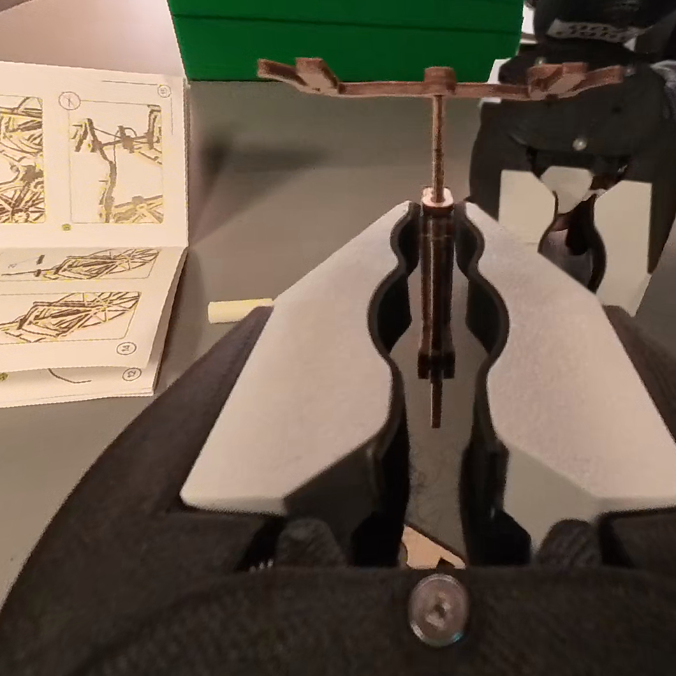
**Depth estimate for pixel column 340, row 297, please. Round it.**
Around 10 cm

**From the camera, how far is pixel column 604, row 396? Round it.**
Around 7 cm

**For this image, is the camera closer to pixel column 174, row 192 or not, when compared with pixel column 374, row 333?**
No

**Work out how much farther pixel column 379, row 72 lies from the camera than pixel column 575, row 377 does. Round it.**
Around 34 cm

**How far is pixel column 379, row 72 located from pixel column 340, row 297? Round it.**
Around 40 cm

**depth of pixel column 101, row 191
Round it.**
Around 27 cm

